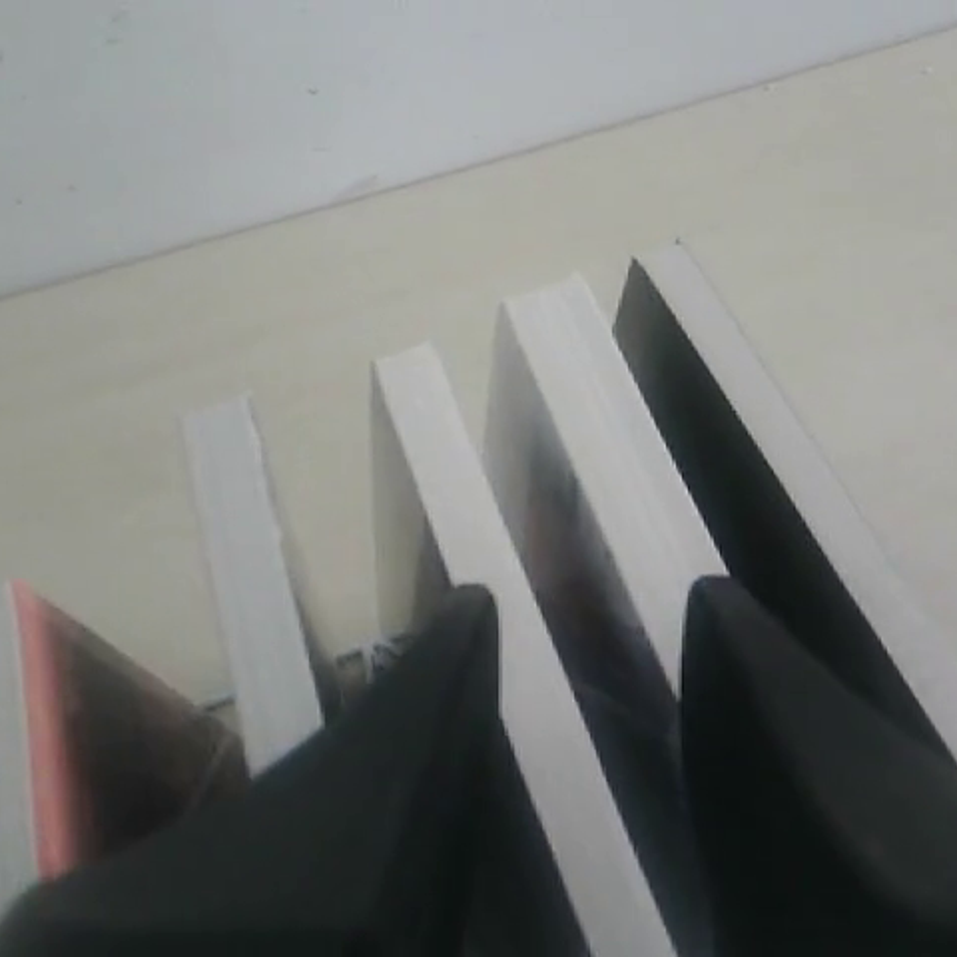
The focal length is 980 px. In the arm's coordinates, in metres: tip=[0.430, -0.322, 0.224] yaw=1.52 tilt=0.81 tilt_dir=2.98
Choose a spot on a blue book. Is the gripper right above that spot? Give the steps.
Blue book: pixel (457, 489)
Where the gripper would land: (577, 738)
Offset right in the image ~ -0.020 m
Offset up in the image ~ 0.043 m
Image right, in the arm's axes = (cos(yaw), sin(yaw)) = (cos(1.52), sin(1.52)) = (0.051, 0.999)
Image up, in the arm's axes = (-sin(yaw), cos(yaw)) = (-0.999, 0.051)
Move = offset right * image right + offset up * image up = -0.020 * (0.051, 0.999) + 0.043 * (-0.999, 0.051) = (-0.044, -0.018) m
Target = tip + move = (0.430, -0.322) + (-0.044, -0.018) = (0.386, -0.340) m
Distance to move = sqrt((-0.044)**2 + (-0.018)**2) = 0.048 m
Lined up (within 0.02 m)? 0.048 >= 0.02, so no
